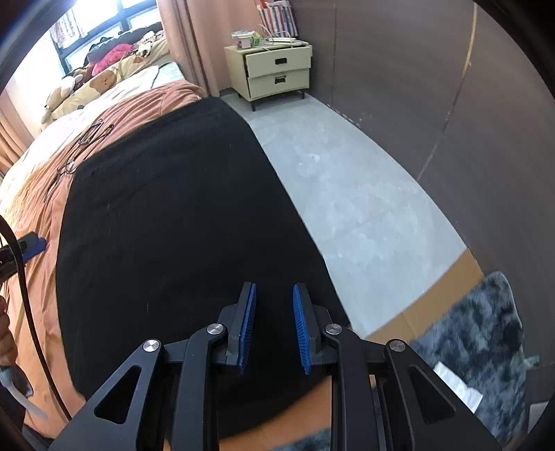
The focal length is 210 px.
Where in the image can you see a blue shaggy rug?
(479, 333)

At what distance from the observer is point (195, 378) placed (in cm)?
4.9

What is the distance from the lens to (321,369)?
0.061 m

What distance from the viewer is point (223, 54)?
1069 mm

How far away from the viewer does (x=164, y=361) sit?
0.191 feet

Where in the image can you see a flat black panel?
(180, 226)

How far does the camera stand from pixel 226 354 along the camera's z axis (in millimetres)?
64

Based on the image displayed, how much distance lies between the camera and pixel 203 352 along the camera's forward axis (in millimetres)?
60

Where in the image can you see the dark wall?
(416, 87)

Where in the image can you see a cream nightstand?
[274, 69]
